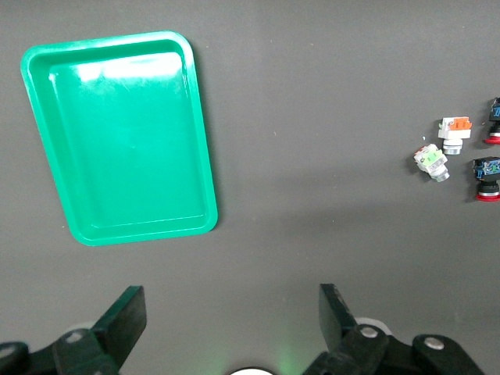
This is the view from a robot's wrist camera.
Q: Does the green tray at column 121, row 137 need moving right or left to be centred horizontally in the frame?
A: right
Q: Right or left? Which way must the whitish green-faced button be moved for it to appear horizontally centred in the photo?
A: left
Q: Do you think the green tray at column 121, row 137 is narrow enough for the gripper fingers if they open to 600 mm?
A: Yes.
